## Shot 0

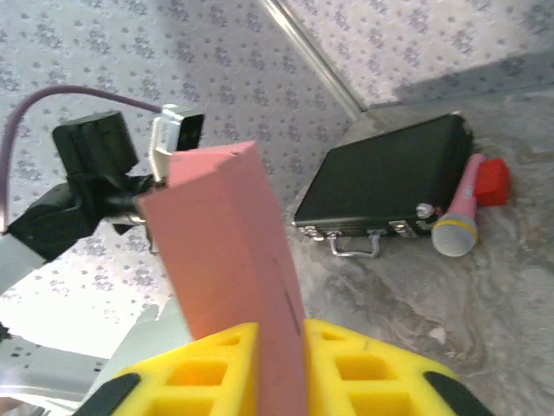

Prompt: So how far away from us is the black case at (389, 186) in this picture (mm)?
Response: Around 526 millimeters.

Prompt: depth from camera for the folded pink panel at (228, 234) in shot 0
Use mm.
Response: 92 millimeters, roughly.

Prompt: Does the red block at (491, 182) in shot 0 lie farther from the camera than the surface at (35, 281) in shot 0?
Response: Nope.

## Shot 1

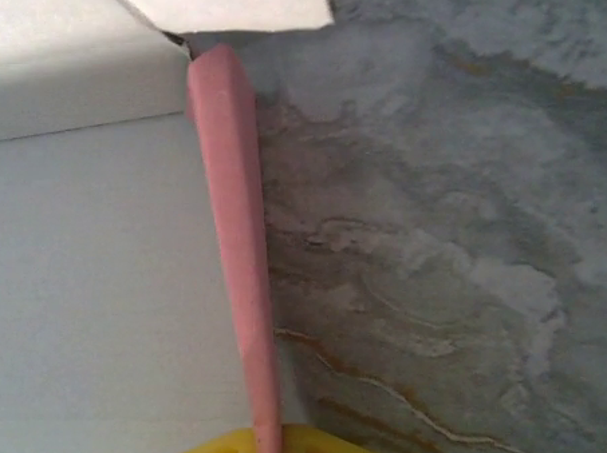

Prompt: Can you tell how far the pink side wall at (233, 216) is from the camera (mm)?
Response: Looks like 72 millimeters.

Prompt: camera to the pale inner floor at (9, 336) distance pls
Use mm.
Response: Approximately 122 millimeters.

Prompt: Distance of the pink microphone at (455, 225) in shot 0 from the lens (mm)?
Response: I'd estimate 418 millimeters.

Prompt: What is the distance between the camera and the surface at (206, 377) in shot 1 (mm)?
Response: About 106 millimeters.

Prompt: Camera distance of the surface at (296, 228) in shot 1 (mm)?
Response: Depth: 95 millimeters.

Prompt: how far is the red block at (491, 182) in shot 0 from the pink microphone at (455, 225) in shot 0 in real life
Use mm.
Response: They're about 87 millimeters apart.

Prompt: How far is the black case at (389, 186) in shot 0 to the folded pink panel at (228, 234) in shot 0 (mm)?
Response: About 475 millimeters apart.

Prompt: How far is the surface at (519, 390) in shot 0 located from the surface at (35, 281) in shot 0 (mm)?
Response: That's roughly 837 millimeters.

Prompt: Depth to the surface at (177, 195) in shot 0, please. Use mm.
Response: Approximately 87 millimeters.

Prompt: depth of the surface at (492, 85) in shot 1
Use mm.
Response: Around 80 millimeters.

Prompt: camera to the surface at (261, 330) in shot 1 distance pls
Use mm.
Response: It's 74 millimeters away.

